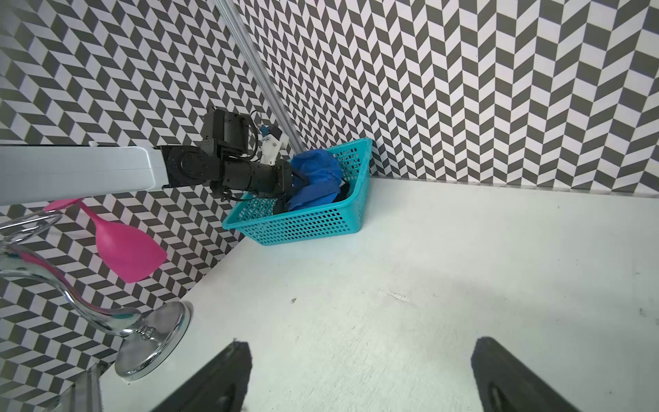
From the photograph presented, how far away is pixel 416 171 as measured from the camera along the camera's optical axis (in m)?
0.566

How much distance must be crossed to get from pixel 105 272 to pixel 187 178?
13.86 inches

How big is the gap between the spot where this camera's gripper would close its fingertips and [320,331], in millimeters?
303

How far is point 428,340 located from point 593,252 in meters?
0.247

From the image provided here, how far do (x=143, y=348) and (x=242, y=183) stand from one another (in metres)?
0.378

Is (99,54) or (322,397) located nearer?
(322,397)

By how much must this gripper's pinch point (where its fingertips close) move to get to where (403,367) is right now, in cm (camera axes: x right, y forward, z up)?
(7.6, 19.3, -13.0)

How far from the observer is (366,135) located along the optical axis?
59.3 cm

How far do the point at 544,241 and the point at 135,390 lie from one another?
2.399ft

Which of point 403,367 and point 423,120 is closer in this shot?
point 403,367

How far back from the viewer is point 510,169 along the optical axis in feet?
1.412

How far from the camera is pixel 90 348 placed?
1.650 feet

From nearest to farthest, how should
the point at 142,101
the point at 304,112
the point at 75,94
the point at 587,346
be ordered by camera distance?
the point at 587,346 < the point at 75,94 < the point at 142,101 < the point at 304,112

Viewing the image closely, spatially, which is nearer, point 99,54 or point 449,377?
point 449,377

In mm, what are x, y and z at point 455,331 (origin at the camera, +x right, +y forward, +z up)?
(150, 295, -142)

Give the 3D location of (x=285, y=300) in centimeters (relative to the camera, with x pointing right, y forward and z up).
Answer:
(-10.0, 44.1, -15.8)

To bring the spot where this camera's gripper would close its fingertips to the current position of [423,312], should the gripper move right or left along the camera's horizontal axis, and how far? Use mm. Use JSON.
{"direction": "right", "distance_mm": 116}

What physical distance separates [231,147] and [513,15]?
46.2cm

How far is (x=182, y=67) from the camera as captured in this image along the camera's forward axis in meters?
0.551

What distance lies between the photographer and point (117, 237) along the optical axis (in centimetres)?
42.6

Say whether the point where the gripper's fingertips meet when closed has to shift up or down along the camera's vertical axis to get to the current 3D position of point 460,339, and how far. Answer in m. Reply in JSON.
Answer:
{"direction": "down", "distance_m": 0.097}

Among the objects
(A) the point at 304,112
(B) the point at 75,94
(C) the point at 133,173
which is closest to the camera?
(C) the point at 133,173

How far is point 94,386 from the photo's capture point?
464 mm

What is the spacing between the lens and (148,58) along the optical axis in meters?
0.504

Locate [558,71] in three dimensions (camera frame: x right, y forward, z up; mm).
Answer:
(300, 313, 178)

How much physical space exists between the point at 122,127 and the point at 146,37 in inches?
7.33

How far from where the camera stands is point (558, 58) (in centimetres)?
30.5
